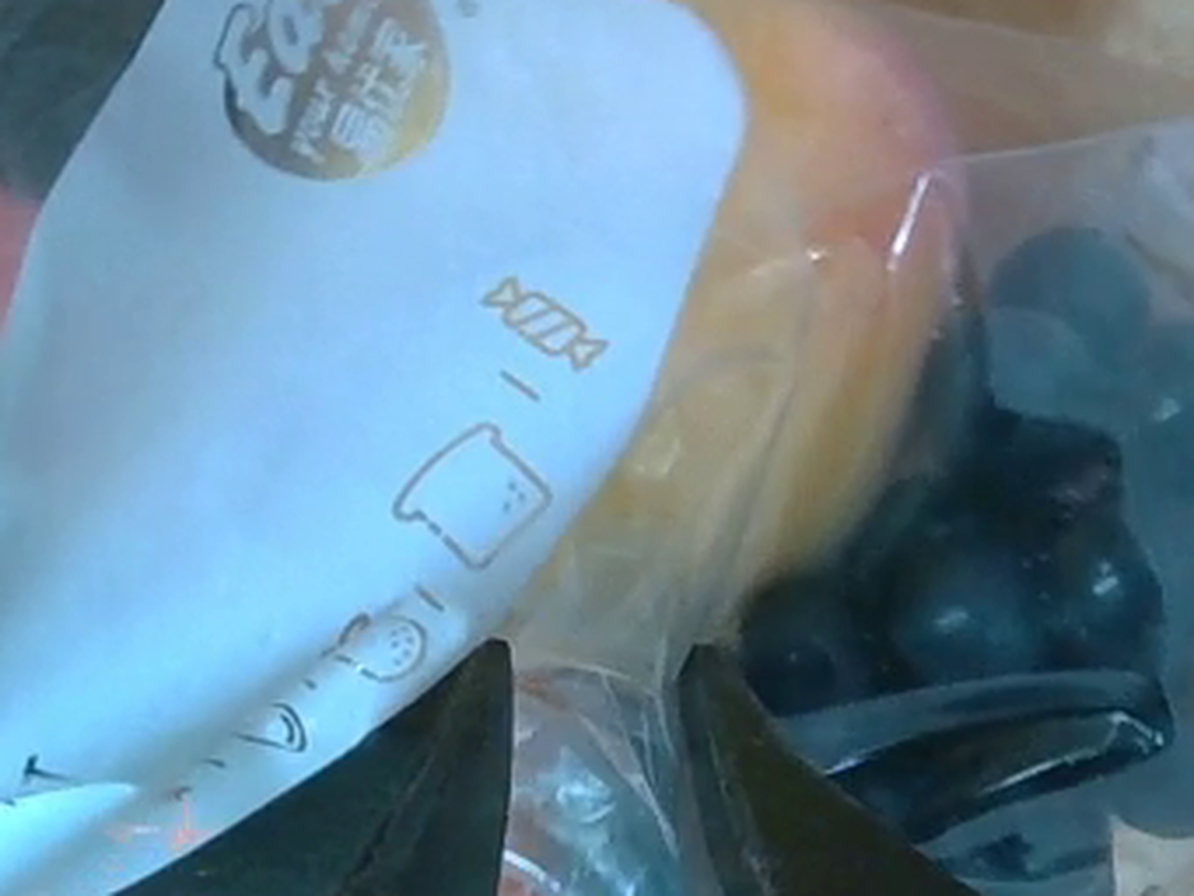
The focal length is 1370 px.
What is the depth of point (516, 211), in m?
0.116
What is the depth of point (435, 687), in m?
0.127
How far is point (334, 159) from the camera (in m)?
0.115
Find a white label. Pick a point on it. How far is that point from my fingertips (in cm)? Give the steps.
Where the fingertips would meet: pixel (589, 678), depth ≈ 14.9 cm
White label: pixel (365, 246), depth ≈ 11.6 cm
Ahead = object depth - fingertip depth = 11.6 - 14.9 = -3.3 cm
Right of the fingertips ≈ -1.8 cm
Down from the fingertips ≈ -4.1 cm
Straight-line distance = sqrt(ahead^2 + right^2 + down^2) = sqrt((-3.3)^2 + (-1.8)^2 + (-4.1)^2) = 5.6 cm
